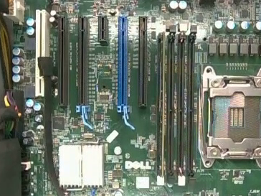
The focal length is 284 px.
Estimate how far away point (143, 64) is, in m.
0.29
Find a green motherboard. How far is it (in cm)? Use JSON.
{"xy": [123, 151], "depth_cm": 29.2}
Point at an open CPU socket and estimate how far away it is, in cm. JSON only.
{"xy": [235, 111], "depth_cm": 28.7}
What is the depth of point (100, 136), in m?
0.29
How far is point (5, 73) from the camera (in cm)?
28.6
